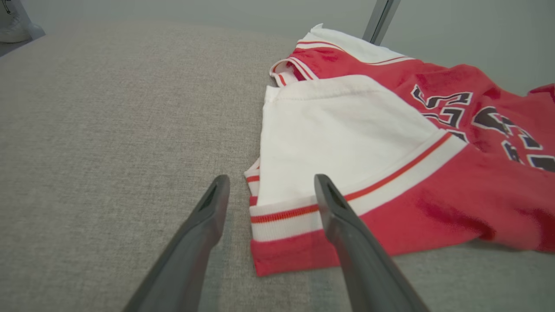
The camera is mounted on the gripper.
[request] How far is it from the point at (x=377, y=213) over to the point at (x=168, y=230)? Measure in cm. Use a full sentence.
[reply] The straight-line distance between the point at (x=377, y=213) and the point at (x=168, y=230) is 12.0 centimeters.
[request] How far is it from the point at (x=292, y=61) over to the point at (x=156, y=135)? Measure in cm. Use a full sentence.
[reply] The straight-line distance between the point at (x=292, y=61) and the point at (x=156, y=135) is 15.1 centimeters.
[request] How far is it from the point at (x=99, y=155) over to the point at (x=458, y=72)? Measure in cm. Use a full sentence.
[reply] The straight-line distance between the point at (x=99, y=155) and the point at (x=458, y=72) is 35.7 centimeters.
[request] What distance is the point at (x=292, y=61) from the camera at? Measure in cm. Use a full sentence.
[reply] The point at (x=292, y=61) lies at roughly 22.0 centimeters from the camera.
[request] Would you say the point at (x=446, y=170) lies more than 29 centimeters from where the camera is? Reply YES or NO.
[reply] NO
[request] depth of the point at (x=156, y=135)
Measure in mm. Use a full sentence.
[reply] The z-distance from the camera to the point at (x=156, y=135) is 151 millimeters.
